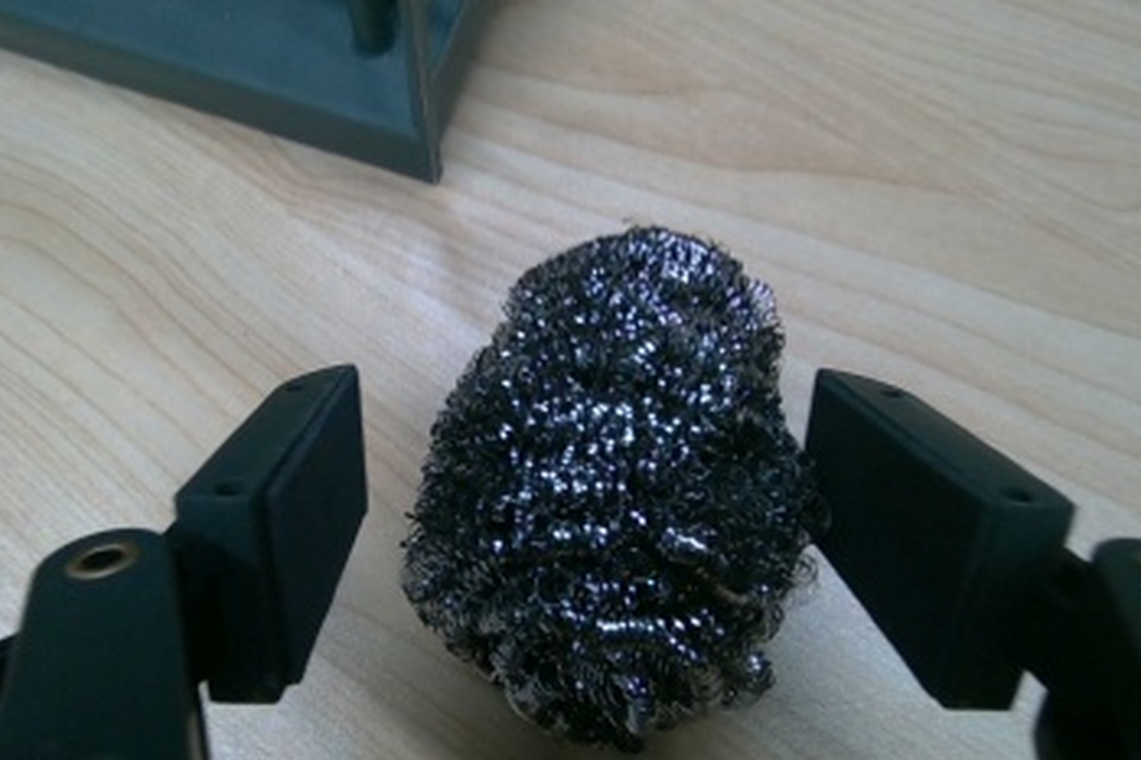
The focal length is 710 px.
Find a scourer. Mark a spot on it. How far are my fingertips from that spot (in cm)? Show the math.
Where the fingertips would meet: at (579, 445), depth ≈ 11.2 cm
Scourer: at (617, 513), depth ≈ 7.4 cm
Ahead = object depth - fingertip depth = 7.4 - 11.2 = -3.8 cm
Right of the fingertips ≈ 0.1 cm
Down from the fingertips ≈ 0.4 cm
Distance = √(ahead² + right² + down²) = √((-3.8)² + 0.1² + 0.4²) = 3.8 cm
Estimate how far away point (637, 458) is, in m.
0.075
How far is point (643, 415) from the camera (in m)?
0.077
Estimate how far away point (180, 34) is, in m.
0.154
